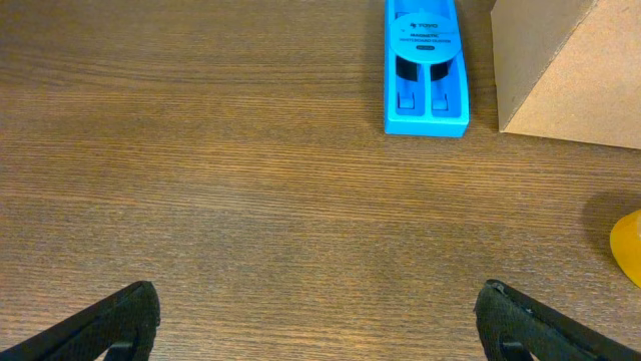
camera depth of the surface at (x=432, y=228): 7.7in
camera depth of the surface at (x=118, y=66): 10.9in
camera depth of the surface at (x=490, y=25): 10.9in
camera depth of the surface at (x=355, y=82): 10.0in
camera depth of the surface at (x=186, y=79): 10.5in
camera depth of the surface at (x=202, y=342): 6.8in
